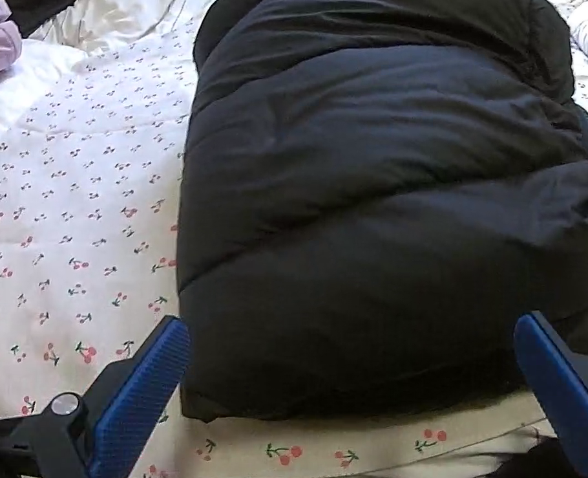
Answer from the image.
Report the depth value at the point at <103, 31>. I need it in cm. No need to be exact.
66cm
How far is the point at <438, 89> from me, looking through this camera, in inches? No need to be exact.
7in
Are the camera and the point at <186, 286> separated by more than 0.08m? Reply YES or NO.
YES
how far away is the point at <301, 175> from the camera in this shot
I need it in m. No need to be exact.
0.16m
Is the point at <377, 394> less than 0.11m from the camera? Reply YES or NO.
NO
